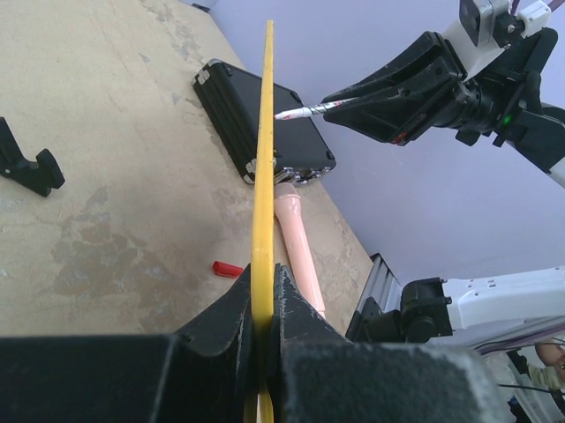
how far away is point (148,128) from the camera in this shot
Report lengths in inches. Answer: Roughly 17.0 in.
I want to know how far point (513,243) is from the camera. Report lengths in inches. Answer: Roughly 28.3 in.
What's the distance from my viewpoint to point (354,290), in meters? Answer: Roughly 0.658 m.
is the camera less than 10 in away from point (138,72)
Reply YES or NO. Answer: NO.
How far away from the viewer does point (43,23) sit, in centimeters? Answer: Roughly 38.3 cm.
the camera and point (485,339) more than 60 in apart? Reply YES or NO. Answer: NO.
